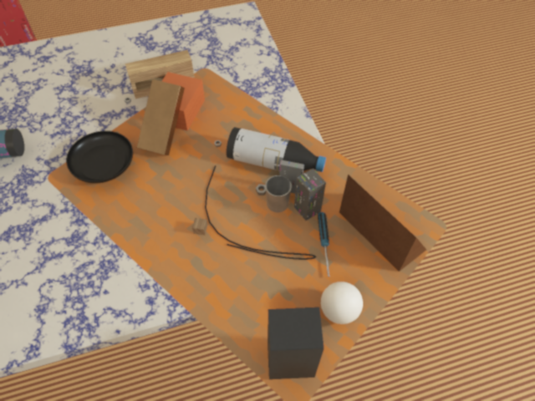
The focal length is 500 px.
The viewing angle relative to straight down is 34 deg.
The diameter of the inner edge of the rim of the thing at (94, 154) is 12.6 cm.
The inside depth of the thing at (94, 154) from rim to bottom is 2.1 cm.
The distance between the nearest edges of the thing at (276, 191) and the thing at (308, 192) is 0.9 cm.
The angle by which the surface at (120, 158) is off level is 2 deg.
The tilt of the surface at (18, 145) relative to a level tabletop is 90 deg.
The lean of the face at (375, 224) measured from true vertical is 0 deg.
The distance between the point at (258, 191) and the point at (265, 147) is 8.5 cm.
